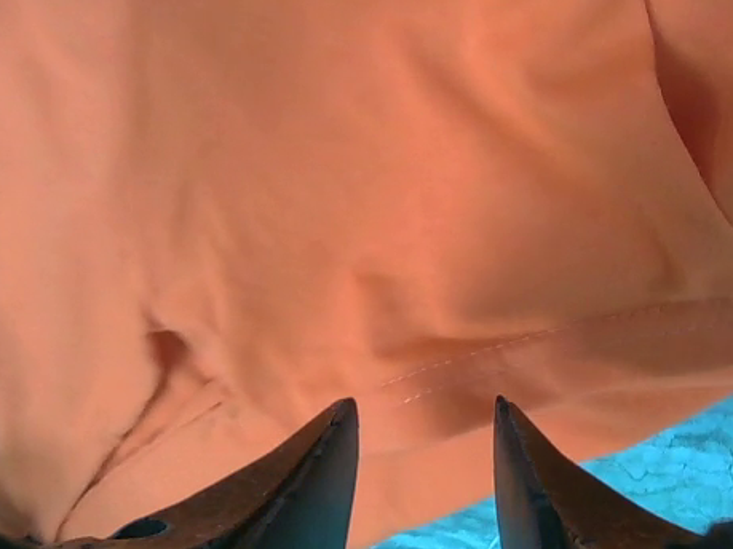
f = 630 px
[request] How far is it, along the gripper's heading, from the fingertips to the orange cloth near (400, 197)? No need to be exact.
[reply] Around 0.05 m
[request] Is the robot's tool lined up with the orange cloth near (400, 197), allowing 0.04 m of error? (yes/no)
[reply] Yes
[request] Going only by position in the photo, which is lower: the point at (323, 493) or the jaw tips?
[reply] The point at (323, 493)
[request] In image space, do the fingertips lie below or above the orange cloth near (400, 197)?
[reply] Below
